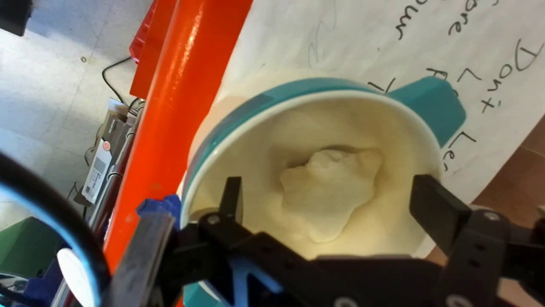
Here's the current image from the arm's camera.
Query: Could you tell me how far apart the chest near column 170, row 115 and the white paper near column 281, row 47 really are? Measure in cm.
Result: 7.2 centimeters
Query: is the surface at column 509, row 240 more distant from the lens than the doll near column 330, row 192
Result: no
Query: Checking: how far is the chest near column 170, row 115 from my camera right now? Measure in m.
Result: 0.176 meters
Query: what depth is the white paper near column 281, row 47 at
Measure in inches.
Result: 6.4 inches
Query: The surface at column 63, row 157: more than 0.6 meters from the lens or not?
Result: yes
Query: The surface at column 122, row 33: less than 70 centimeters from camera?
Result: no
